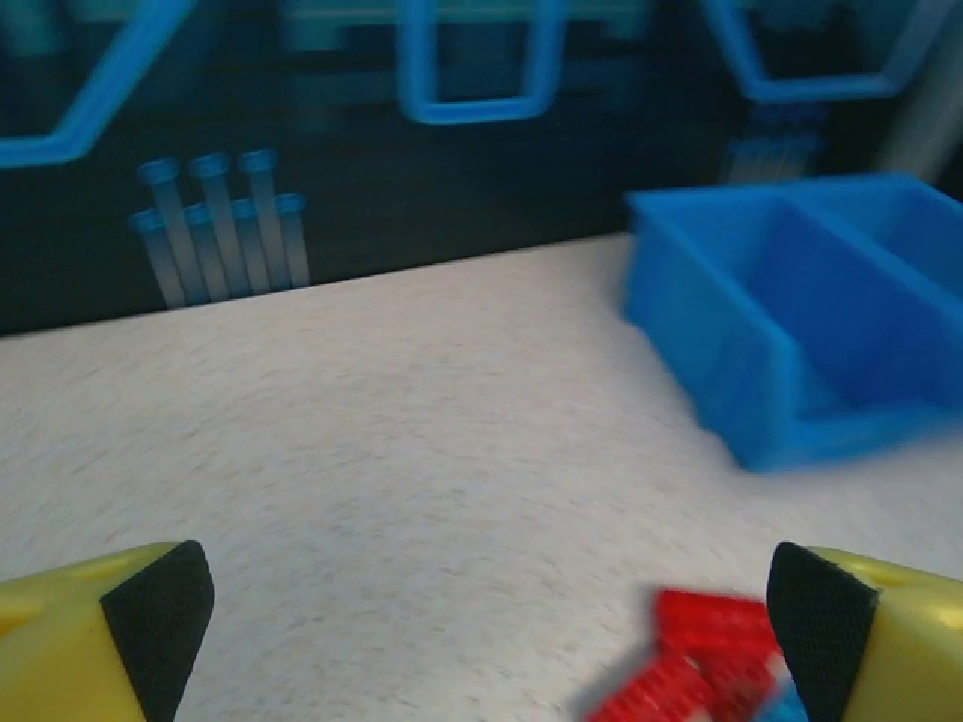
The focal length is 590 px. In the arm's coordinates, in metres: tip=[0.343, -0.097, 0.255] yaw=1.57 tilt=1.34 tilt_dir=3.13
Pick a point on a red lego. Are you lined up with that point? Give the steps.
Red lego: pixel (697, 623)
Where the gripper would land, going straight down: below the picture
Offset right in the picture ≈ 0.128 m
Offset up in the picture ≈ 0.103 m
Picture right, in the arm's axes = (cos(yaw), sin(yaw)) = (cos(1.57), sin(1.57)) = (0.001, 1.000)
Picture up, in the arm's axes = (-sin(yaw), cos(yaw)) = (-1.000, 0.001)
Move = offset right * picture right + offset up * picture up = 0.128 * (0.001, 1.000) + 0.103 * (-1.000, 0.001) = (-0.103, 0.128) m
Target = tip + move = (0.343, -0.097) + (-0.103, 0.128) = (0.240, 0.031) m
Distance to move = sqrt((-0.103)^2 + 0.128^2) = 0.164 m
Lined up (within 0.02 m)? 0.164 >= 0.02, so no
